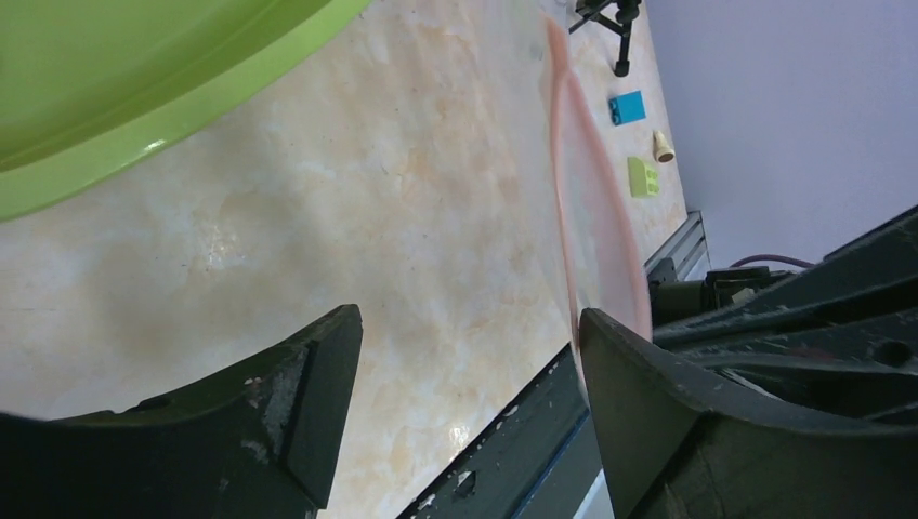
With the gripper as reference, the lime-green tray at (126, 70) sits to the left.
